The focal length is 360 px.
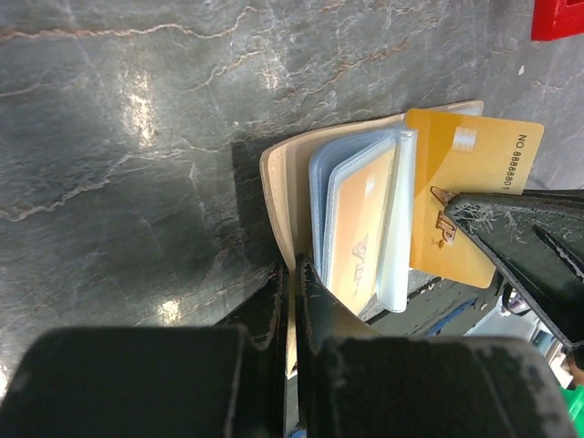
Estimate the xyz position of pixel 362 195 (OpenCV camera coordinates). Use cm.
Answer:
(2.7, -1.0, 14.6)

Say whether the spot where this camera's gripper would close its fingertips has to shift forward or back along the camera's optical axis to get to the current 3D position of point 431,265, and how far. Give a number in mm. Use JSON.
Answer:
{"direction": "forward", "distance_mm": 40}

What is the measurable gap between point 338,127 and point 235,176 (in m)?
0.047

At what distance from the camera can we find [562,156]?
0.371 m

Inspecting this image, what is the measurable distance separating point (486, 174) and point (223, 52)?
0.123 m

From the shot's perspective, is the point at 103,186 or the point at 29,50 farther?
the point at 103,186

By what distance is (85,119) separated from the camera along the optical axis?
85 mm

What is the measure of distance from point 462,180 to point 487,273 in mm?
51

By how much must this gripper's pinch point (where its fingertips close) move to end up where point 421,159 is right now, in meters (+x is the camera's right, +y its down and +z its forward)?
(0.060, -0.048, 0.017)

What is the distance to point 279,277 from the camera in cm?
11.7

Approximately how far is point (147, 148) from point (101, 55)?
0.025m

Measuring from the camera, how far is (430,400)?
0.030 meters

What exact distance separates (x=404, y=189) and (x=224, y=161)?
9.0 centimetres

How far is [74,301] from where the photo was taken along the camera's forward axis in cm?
10.2

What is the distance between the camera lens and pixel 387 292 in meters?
0.194

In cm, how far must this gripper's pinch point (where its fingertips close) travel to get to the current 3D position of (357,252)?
3.1

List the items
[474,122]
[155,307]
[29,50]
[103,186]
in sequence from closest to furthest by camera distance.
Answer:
[29,50] < [103,186] < [155,307] < [474,122]

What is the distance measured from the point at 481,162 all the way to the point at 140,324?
0.497 feet

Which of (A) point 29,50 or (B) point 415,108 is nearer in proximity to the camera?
(A) point 29,50

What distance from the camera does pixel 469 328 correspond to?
1.279ft

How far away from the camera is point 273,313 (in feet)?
0.288

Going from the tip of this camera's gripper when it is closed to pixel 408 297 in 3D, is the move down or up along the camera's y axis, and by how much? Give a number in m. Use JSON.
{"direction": "down", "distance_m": 0.035}

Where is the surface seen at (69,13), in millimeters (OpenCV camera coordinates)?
(-49, -44, 76)

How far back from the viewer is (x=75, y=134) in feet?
0.280

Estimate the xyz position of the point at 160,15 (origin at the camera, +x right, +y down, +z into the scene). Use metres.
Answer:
(-0.034, -0.050, 0.086)

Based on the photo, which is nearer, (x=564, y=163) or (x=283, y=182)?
(x=283, y=182)

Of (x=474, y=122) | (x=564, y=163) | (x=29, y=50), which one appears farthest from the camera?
(x=564, y=163)
